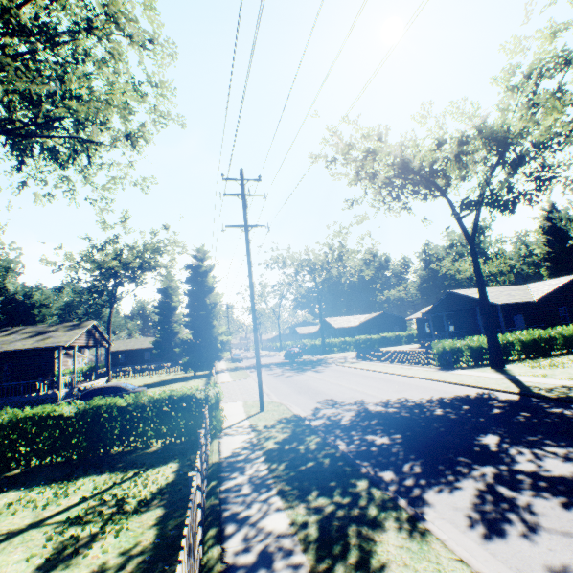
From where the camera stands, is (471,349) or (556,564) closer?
(556,564)

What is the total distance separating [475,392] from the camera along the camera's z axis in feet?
45.7

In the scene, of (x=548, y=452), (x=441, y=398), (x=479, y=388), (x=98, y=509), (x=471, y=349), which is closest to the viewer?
(x=98, y=509)

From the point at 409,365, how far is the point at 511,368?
23.0 feet

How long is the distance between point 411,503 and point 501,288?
123 ft

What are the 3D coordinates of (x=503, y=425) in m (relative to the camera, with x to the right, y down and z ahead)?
(6.44, 4.15, 9.24)

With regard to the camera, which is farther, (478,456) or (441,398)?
(441,398)

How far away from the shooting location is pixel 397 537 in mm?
4614

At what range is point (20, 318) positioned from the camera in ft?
167

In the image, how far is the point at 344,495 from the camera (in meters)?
5.92

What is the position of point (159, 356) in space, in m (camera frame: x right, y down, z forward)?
(-25.24, 14.03, 60.15)

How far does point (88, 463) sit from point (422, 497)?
9.51 m

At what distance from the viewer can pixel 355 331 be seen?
6418 centimetres

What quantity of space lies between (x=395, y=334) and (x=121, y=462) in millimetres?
53969

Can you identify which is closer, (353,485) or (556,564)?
(556,564)

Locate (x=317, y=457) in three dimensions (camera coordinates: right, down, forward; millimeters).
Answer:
(796, 4427, 7910)

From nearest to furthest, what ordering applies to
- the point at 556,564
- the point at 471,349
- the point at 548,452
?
the point at 556,564 < the point at 548,452 < the point at 471,349

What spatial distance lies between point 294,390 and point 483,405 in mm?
10243

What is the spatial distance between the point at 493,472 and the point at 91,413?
11.3 meters

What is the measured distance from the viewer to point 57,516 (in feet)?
20.7

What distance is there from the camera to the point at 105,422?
991cm

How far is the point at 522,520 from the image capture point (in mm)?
4904

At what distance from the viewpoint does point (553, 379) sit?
14.4 metres
